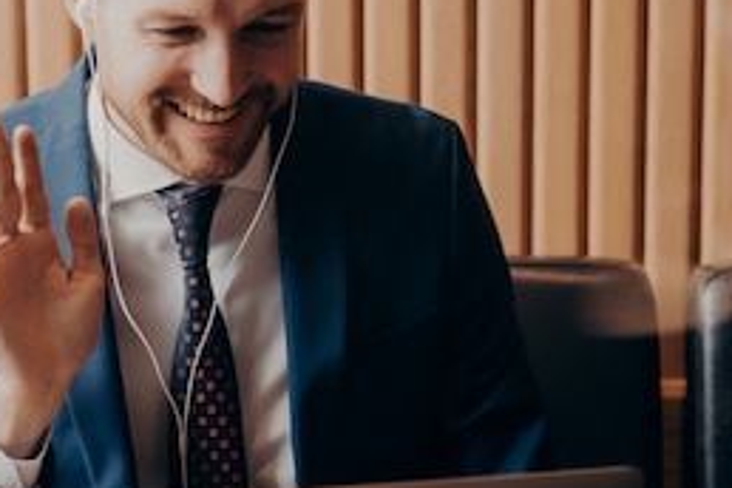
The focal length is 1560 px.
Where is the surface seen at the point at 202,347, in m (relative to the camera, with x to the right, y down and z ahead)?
(-0.17, 0.11, 1.57)

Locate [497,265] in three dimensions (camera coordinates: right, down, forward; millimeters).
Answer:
(150, 25, 1802)

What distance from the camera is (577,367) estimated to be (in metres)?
1.93

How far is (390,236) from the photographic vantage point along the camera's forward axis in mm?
1733

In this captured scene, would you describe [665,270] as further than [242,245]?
Yes

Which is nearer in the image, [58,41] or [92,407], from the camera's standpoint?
[92,407]

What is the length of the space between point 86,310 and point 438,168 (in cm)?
54

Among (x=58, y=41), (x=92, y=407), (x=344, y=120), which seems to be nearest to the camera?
(x=92, y=407)

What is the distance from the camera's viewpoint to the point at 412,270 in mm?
1731

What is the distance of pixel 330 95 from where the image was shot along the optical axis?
1824mm

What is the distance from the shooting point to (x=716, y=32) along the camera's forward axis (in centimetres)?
215

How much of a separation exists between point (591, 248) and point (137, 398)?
0.82m

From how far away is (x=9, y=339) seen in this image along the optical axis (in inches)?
52.6

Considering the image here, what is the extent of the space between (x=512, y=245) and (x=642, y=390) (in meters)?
0.32

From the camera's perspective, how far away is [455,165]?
5.89ft

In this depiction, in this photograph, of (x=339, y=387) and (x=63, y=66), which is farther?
(x=63, y=66)

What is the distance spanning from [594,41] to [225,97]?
0.79 meters

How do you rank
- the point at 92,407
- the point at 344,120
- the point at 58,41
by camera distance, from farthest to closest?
the point at 58,41, the point at 344,120, the point at 92,407

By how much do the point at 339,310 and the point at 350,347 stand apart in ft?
0.16

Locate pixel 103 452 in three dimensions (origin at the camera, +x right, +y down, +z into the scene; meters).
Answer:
(-0.26, 0.21, 1.53)

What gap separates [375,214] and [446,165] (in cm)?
11

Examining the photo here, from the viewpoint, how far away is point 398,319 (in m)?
1.71

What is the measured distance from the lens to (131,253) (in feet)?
5.37
